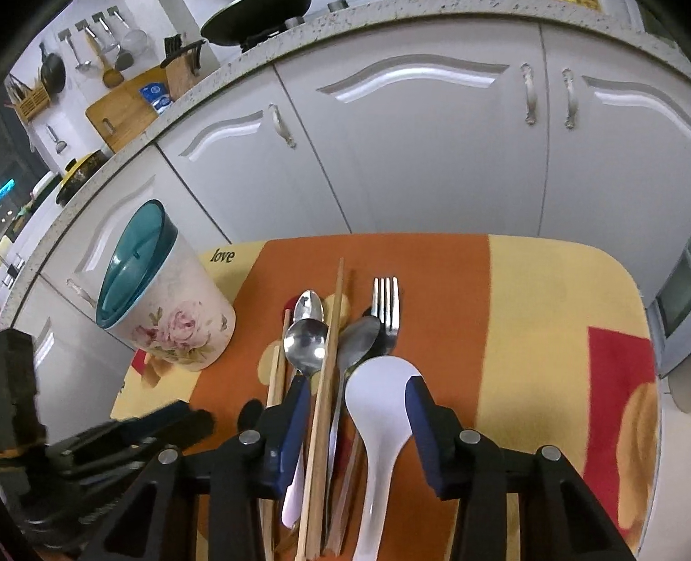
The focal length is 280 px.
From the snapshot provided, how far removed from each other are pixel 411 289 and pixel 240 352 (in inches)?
6.73

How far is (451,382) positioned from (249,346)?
184mm

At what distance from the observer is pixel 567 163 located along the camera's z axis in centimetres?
34.9

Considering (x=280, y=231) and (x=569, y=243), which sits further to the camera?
(x=280, y=231)

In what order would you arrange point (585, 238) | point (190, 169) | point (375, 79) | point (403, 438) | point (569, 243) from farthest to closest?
point (190, 169) > point (585, 238) > point (375, 79) > point (569, 243) > point (403, 438)

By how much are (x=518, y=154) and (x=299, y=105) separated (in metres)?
0.403

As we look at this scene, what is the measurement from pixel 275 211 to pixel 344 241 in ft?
1.581

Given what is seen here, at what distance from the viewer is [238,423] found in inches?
7.94

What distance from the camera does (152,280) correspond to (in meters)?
0.179

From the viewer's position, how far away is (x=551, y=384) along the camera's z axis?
0.139 m

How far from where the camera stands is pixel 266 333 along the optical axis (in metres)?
0.256

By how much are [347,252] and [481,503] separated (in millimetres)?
258

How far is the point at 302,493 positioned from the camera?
14.6 centimetres

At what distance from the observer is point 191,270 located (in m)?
0.220

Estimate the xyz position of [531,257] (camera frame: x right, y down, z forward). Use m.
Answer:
(0.162, -0.025, 0.207)

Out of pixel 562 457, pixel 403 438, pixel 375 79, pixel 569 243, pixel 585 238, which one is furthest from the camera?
pixel 585 238

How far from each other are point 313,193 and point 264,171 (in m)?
0.132

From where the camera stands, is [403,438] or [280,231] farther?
[280,231]

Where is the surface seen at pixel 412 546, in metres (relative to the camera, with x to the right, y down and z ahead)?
(0.039, 0.155, 0.105)

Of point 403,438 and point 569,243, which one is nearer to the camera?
point 403,438

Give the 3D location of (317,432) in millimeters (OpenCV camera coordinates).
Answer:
(-19, 99, 164)

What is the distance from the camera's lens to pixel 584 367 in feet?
0.443

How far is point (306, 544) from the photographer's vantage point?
11.6 cm
